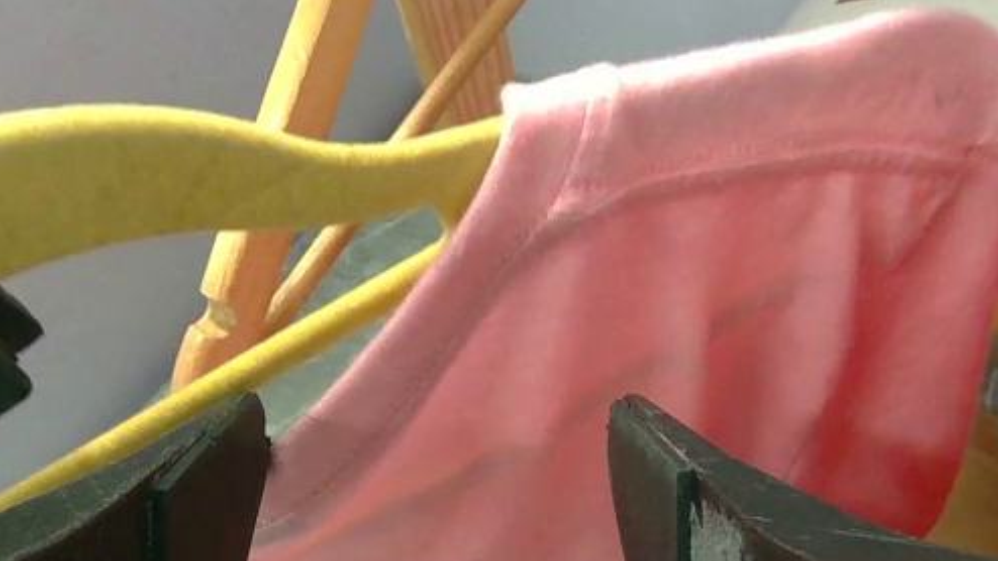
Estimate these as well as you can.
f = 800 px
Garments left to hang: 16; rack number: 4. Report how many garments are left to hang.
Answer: There are 16 garments left to hang.
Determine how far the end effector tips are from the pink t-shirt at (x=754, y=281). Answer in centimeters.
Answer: 8.2 centimeters
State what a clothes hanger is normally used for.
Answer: hanging up clothes
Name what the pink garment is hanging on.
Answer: a yellow hanger
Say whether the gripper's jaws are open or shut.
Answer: open
